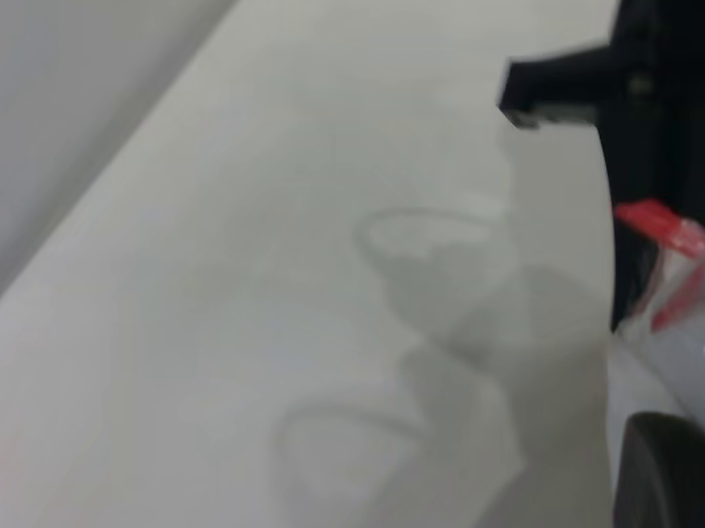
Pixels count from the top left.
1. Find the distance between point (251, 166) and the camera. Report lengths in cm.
44.9 cm
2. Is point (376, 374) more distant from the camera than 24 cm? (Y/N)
Y
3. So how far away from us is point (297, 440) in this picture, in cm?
33.2 cm
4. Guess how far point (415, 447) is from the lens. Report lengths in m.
0.335 m
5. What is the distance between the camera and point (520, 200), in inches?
17.8 in
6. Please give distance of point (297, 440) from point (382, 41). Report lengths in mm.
312 mm
